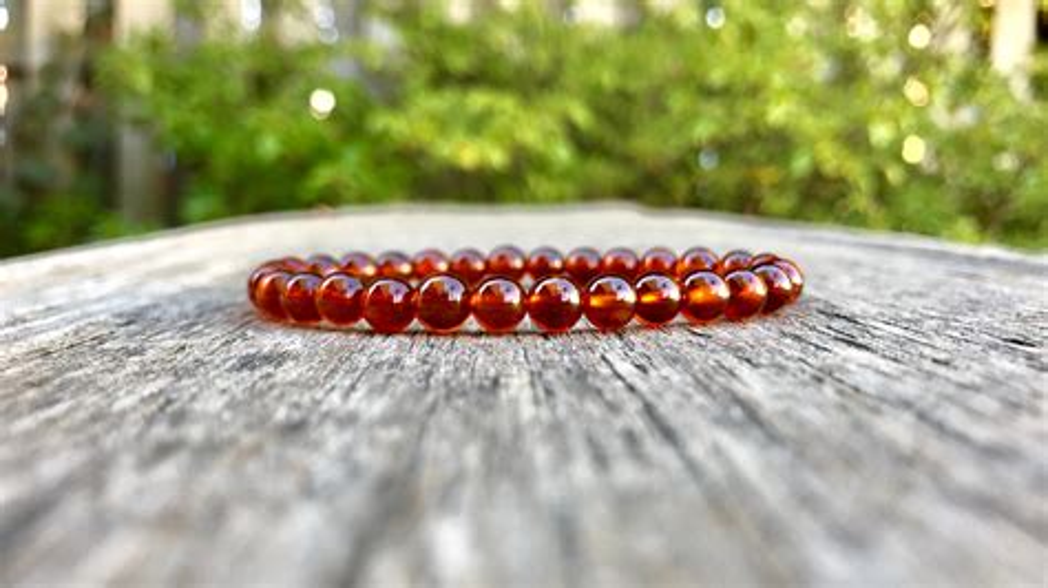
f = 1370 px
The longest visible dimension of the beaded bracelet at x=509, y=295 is 7 centimetres.
